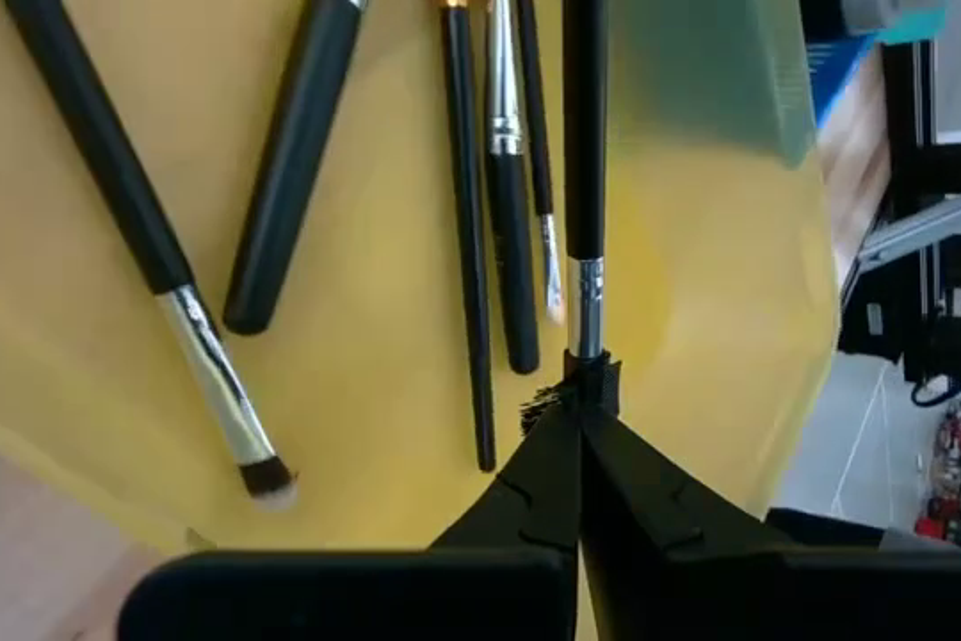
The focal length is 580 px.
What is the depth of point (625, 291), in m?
0.232
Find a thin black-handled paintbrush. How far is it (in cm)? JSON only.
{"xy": [84, 104], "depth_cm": 9.6}
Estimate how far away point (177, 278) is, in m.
0.109
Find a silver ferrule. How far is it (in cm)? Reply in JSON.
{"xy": [184, 308], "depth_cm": 11.1}
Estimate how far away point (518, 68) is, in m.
0.166
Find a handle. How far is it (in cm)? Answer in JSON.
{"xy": [317, 56], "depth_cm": 11.8}
